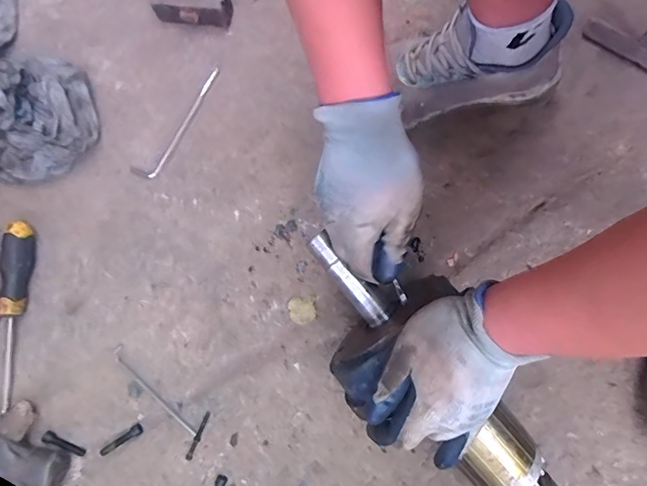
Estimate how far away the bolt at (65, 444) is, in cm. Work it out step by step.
Endpoints: (43, 434), (84, 455)
Actual size ≈ 5.2 cm
Apparent size = √((84 - 43)² + (455 - 434)²) = 46 px
Focal length ≈ 440 px
Depth = focal length × actual size / apparent size = 440 × 5.2 / 46 = 49.7 cm
